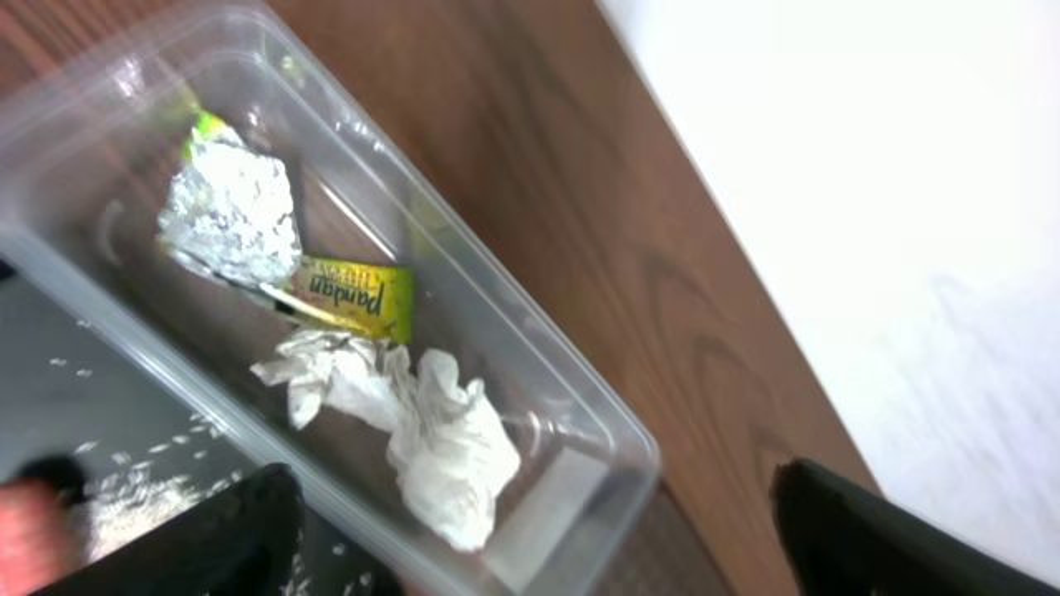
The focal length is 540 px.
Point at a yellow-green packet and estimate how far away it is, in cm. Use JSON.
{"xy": [361, 292], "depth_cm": 30.5}
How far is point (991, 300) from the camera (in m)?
0.370
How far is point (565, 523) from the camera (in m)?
0.322
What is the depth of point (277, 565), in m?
0.090
